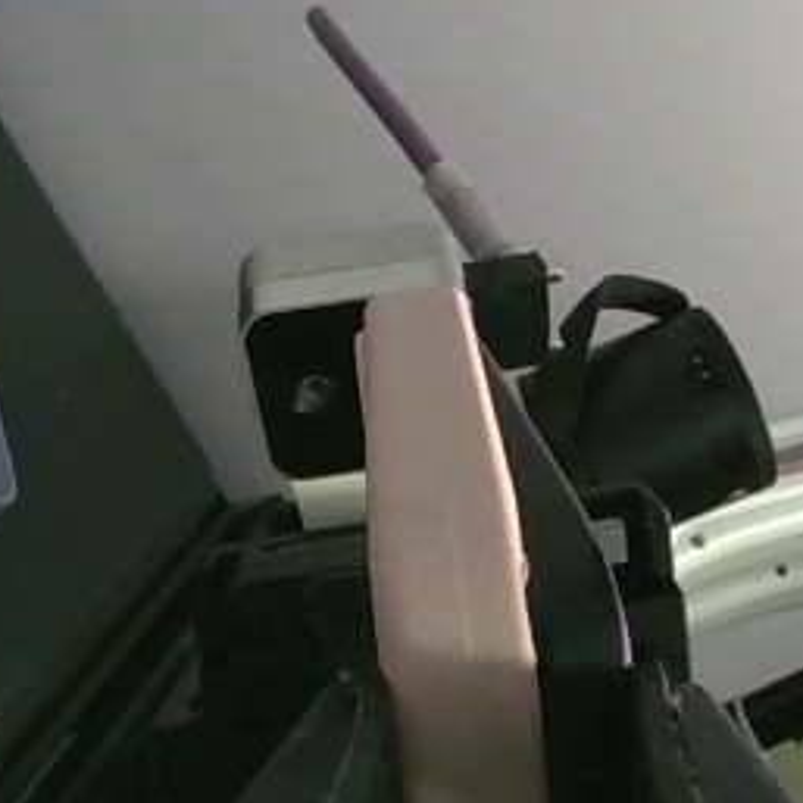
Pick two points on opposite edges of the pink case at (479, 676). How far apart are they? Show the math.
Real span ≈ 1.1 cm
Opposite edges: (390, 686), (536, 670)
Span in the image = √((536 - 390)² + (686 - 670)²) = 147 px
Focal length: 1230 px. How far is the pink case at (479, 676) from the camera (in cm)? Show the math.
Distance = focal length · real span / span in the image = 1230 · 1.1 / 147 = 9.2 cm
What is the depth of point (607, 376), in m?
0.339
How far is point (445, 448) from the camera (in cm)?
10.2
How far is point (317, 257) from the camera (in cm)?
22.7
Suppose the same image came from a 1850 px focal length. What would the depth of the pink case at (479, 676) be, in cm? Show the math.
Distance = focal length · real span / span in the image = 1850 · 1.1 / 147 = 13.8 cm
